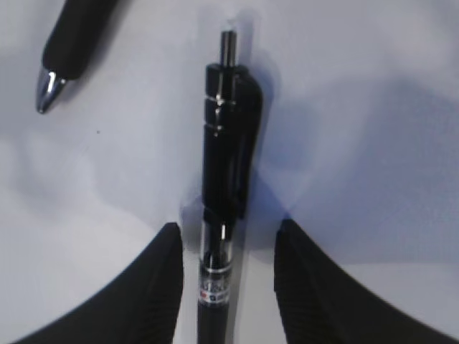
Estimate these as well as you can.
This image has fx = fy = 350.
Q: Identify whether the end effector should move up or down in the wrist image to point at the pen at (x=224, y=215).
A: up
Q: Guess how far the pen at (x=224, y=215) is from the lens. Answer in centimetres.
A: 10.8 cm
